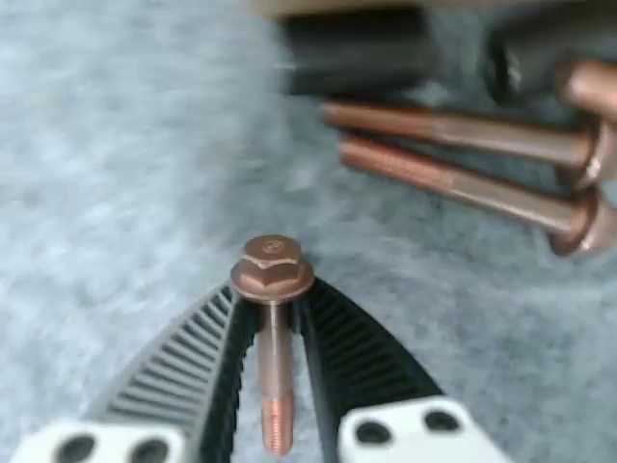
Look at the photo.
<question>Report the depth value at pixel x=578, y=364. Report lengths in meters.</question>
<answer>0.137 m</answer>
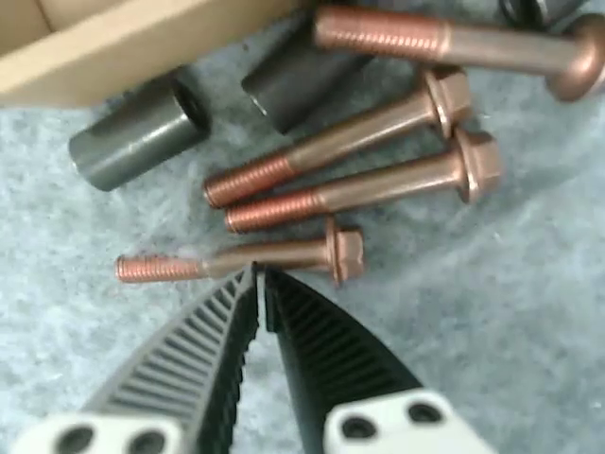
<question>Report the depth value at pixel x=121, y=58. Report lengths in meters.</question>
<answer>0.102 m</answer>
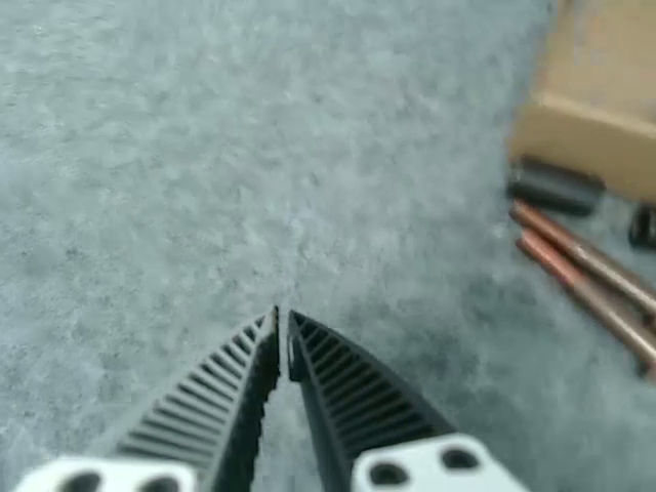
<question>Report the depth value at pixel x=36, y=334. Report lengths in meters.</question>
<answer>0.194 m</answer>
